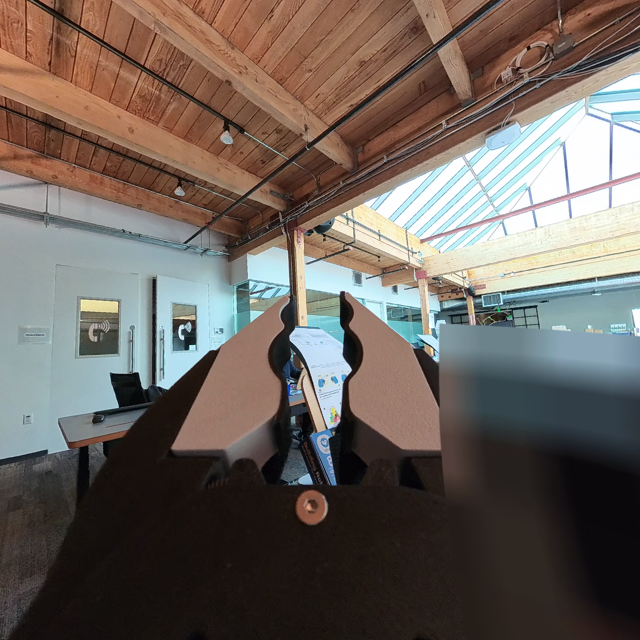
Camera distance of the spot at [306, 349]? ~2.8 feet
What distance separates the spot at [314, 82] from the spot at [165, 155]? ~5.4 feet
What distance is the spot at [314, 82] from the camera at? ~7.8 feet
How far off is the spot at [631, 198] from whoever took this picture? ~15.2 feet
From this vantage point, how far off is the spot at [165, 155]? ~9.0 feet
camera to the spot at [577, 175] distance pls ~14.8 feet
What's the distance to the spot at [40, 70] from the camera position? ~7.0 feet
